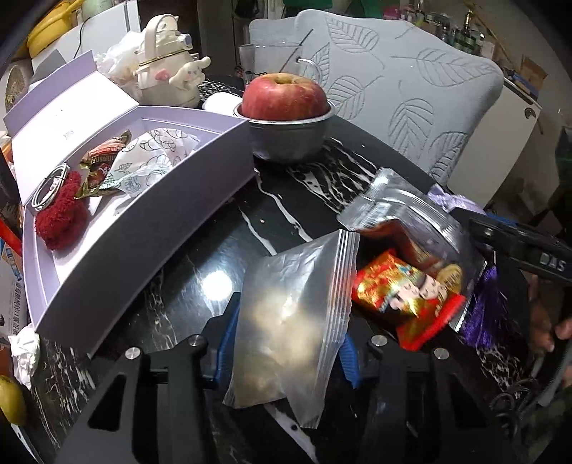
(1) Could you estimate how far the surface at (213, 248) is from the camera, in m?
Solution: 0.153 meters
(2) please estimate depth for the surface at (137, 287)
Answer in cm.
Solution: 12.8 centimeters
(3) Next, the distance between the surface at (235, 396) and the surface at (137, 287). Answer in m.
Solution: 0.099 meters
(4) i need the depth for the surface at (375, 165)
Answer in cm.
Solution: 21.4 centimeters
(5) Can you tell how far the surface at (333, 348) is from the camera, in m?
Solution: 0.079 meters
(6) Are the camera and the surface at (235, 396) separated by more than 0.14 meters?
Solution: no
